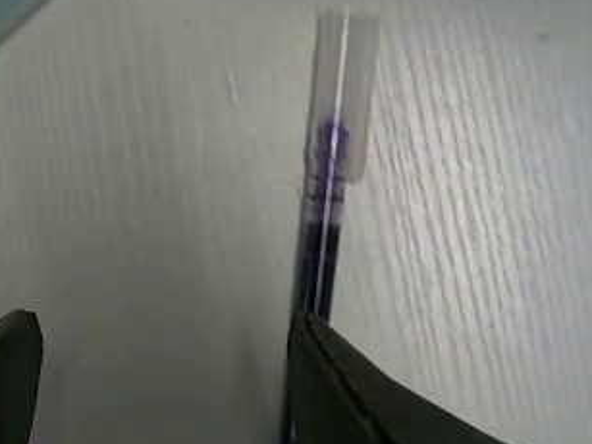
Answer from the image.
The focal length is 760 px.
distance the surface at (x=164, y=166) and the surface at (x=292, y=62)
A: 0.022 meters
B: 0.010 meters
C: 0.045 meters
C: 0.045 meters
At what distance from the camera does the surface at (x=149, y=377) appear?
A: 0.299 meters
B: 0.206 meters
B: 0.206 meters
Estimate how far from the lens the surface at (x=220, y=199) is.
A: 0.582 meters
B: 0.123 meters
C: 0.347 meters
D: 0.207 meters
D: 0.207 meters
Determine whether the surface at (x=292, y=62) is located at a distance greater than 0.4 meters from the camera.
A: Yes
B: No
B: No
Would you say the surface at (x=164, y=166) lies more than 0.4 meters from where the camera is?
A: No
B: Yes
A: No
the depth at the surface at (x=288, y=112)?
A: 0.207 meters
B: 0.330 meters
A: 0.207 meters
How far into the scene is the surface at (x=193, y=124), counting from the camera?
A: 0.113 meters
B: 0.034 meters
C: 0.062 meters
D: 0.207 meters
D: 0.207 meters
